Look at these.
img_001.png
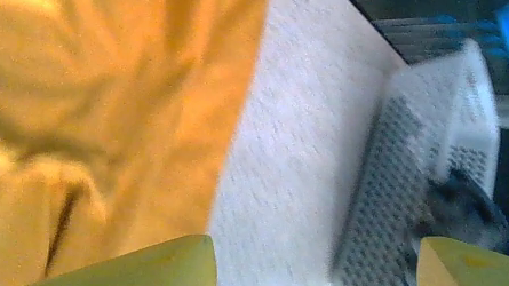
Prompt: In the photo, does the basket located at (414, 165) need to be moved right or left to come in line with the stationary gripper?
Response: left

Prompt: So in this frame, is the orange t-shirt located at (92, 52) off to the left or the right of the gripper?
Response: left

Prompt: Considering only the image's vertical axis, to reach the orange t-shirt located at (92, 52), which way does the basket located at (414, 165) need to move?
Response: up

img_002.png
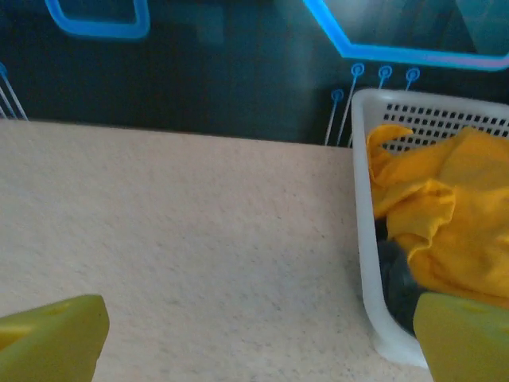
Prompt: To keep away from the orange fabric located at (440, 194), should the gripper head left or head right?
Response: left

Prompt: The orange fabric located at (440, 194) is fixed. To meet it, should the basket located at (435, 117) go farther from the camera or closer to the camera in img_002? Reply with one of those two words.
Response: closer

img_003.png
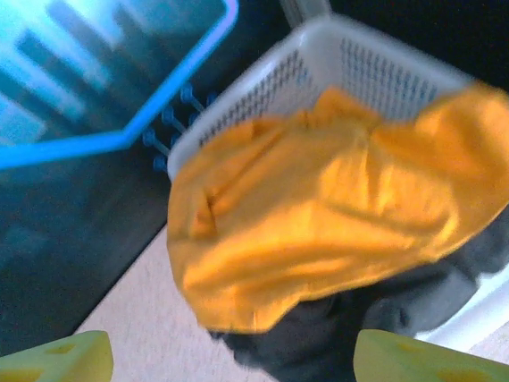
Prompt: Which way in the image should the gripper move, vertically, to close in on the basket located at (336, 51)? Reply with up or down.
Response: up

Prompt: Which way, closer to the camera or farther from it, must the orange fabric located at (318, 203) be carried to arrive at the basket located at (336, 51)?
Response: farther

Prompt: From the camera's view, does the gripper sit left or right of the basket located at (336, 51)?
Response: left

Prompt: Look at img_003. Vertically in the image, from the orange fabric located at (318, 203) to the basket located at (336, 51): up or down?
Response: up

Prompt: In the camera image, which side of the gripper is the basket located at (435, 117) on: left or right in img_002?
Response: right

